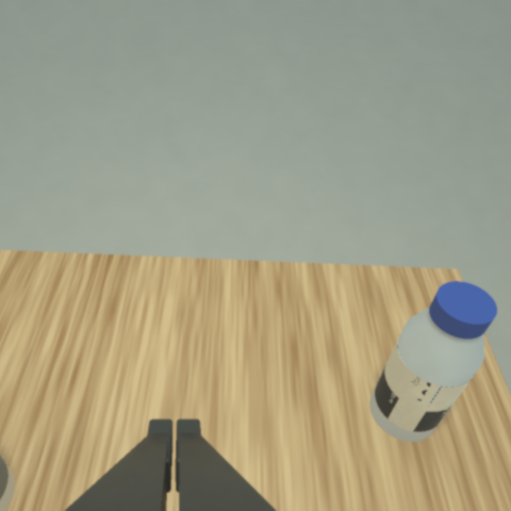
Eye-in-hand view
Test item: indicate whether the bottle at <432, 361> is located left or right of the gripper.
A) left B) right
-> B)
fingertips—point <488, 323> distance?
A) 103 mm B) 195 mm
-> B)
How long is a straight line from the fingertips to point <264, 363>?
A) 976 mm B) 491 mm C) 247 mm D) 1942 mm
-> C)
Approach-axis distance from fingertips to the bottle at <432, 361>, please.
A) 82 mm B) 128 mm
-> B)
